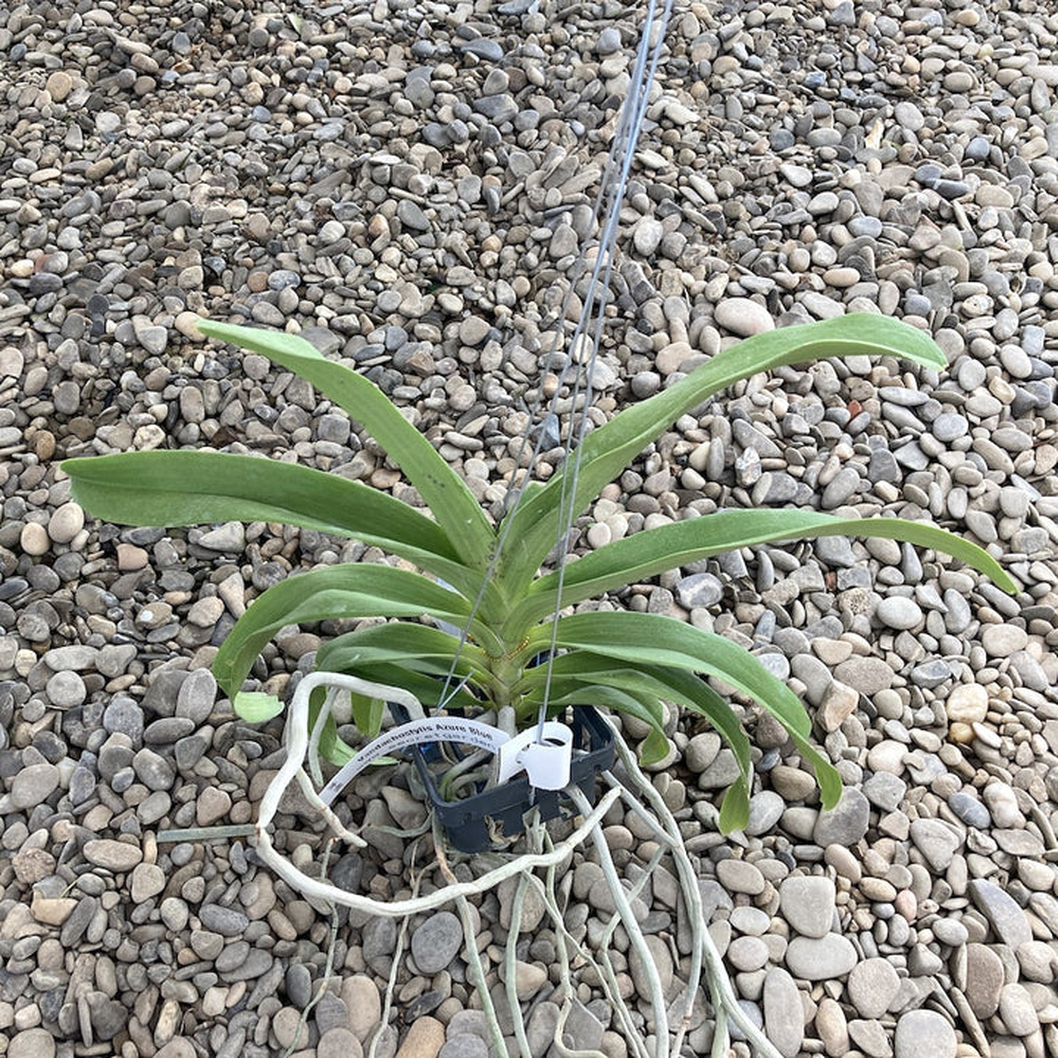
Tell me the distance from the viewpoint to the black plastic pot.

Close to 82.6cm.

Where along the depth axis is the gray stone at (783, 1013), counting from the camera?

85.9cm.

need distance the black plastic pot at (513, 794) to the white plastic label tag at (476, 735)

Around 4.5cm, point to point.

